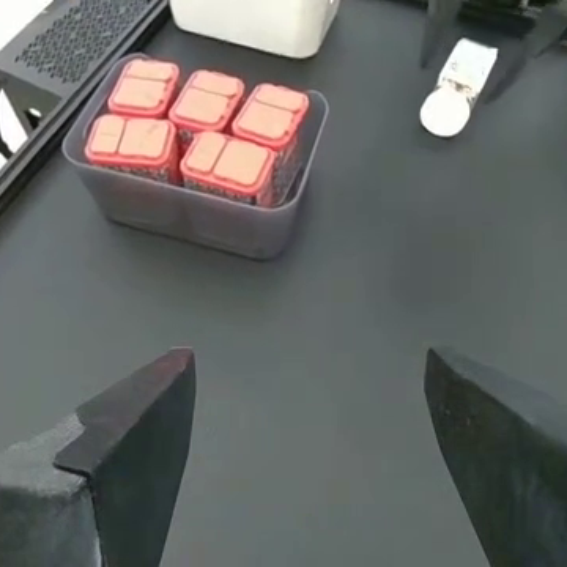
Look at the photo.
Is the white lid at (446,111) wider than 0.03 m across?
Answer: yes
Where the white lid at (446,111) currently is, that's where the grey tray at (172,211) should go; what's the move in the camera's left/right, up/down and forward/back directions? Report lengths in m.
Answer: right: 0.260 m, up: 0.116 m and forward: 0.093 m
